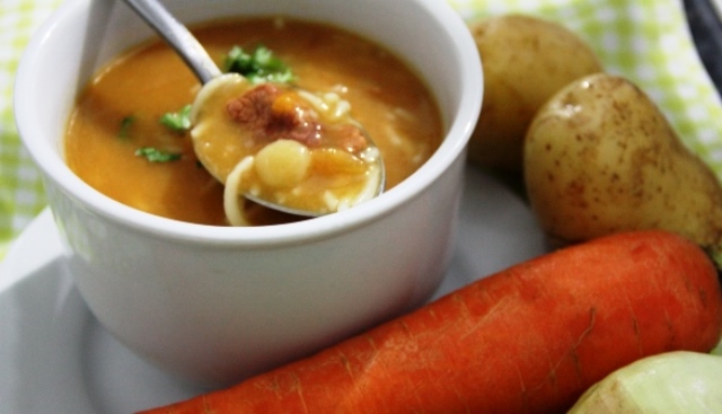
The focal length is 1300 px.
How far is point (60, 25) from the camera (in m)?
0.330
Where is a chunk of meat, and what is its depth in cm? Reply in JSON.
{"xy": [290, 120], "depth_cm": 32.9}
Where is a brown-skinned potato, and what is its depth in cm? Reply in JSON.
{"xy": [520, 81], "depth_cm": 38.3}
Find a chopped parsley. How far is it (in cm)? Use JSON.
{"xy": [257, 65], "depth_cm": 36.2}
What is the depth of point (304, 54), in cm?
36.9
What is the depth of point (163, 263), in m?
0.295
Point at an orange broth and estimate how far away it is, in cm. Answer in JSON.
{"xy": [177, 86], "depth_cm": 35.8}
